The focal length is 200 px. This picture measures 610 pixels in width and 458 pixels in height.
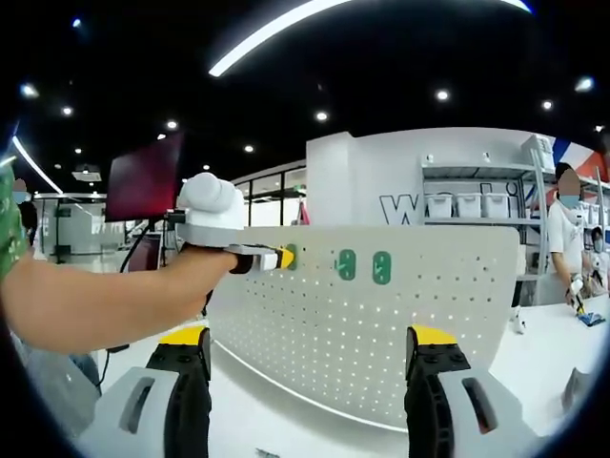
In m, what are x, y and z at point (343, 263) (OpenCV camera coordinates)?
(0.051, 0.039, 0.285)

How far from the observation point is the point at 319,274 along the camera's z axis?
12.22 inches

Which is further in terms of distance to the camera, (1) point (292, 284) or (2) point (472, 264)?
(1) point (292, 284)

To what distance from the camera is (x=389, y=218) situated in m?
2.518

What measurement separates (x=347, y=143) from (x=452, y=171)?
57.61 inches

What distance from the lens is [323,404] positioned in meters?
0.308

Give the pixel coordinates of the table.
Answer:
[286,410]

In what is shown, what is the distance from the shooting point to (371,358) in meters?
0.257

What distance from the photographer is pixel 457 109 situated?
1815 millimetres

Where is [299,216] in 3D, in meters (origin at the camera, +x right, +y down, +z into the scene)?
(-0.116, -0.289, 2.877)

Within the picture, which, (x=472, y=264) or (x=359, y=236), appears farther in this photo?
(x=359, y=236)

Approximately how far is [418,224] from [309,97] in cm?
242.5

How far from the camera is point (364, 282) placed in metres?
0.267

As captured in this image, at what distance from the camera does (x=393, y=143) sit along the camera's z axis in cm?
242.7

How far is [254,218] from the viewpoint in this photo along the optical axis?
4.710m

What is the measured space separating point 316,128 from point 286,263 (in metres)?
3.598

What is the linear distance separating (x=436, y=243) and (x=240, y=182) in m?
5.400

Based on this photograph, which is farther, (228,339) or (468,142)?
(468,142)
